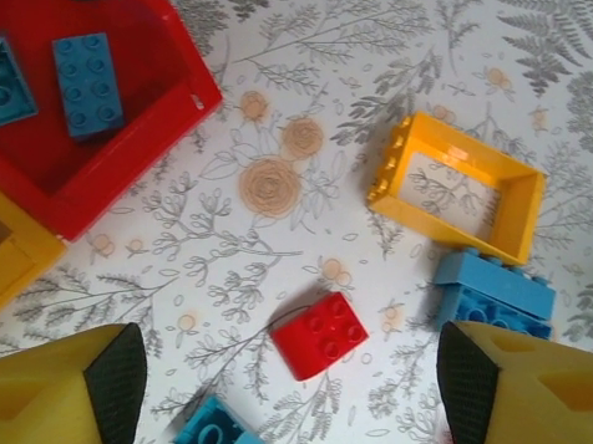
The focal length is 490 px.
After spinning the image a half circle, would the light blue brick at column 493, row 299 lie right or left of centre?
left

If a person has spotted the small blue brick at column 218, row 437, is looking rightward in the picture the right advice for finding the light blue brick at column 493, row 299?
yes

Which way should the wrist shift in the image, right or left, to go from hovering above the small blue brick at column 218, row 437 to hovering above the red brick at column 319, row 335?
right

